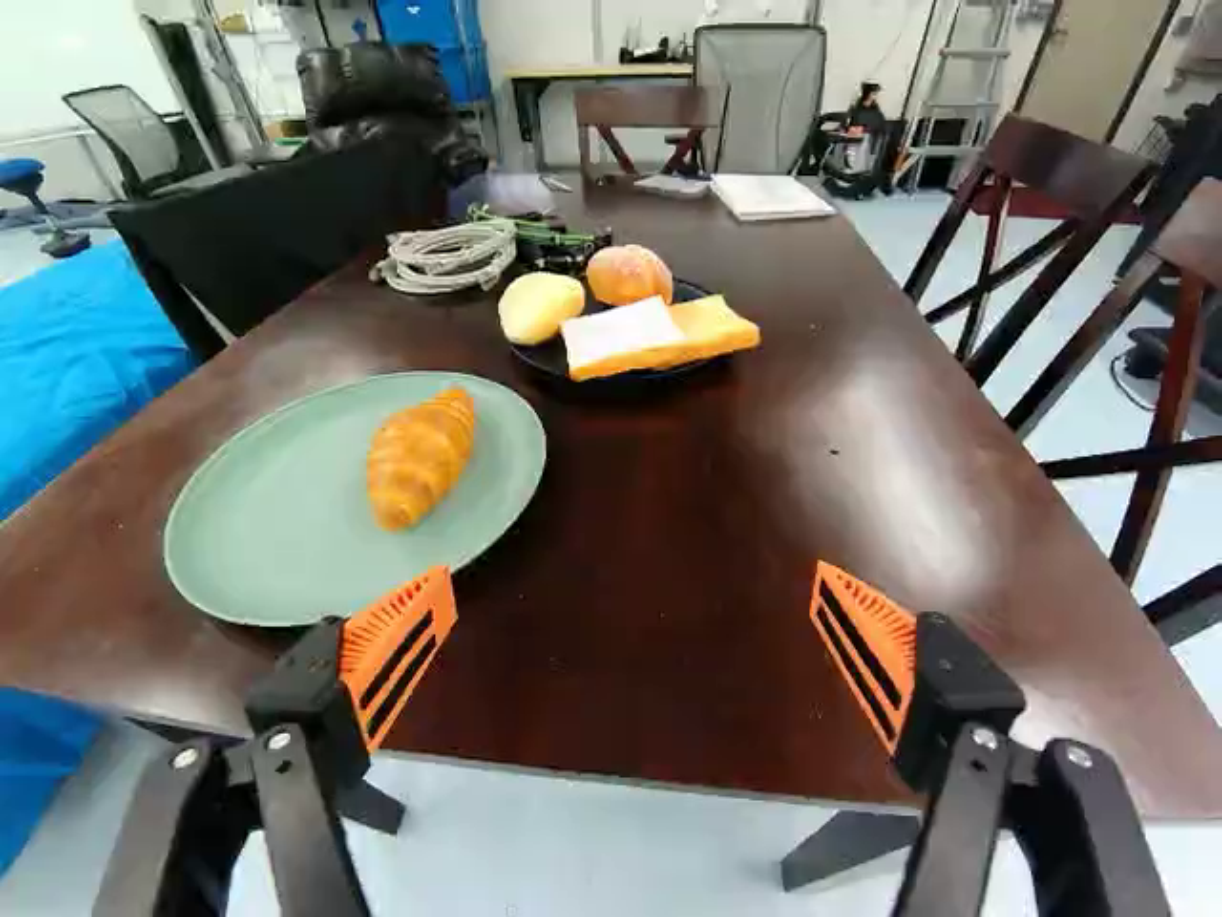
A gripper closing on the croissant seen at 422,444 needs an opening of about 2.6 inches.
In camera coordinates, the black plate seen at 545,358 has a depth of 18.3 inches.
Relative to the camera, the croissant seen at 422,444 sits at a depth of 12.4 inches.
